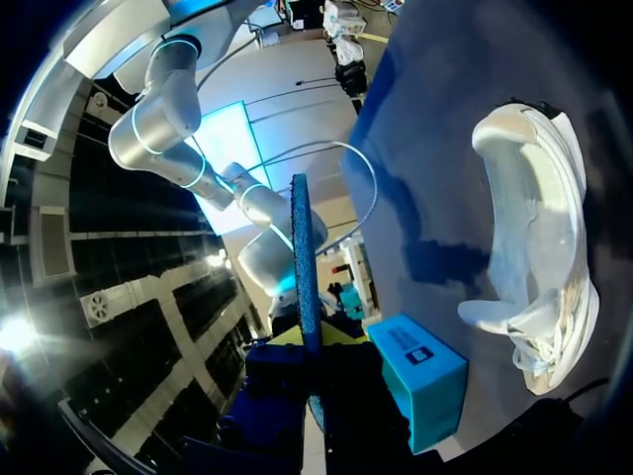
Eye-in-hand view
the surface at (231, 158) camera range - 1442 millimeters
Euclidean distance the surface at (185, 90) to the surface at (213, 254) - 6096 millimeters
estimated depth of the surface at (412, 189) - 403 millimeters
camera proximity the surface at (185, 90) vs the surface at (215, 111) - The surface at (185, 90)
farther of the surface at (392, 321) and the surface at (334, 181) - The surface at (334, 181)
the surface at (213, 254) distance from lens - 5628 millimeters
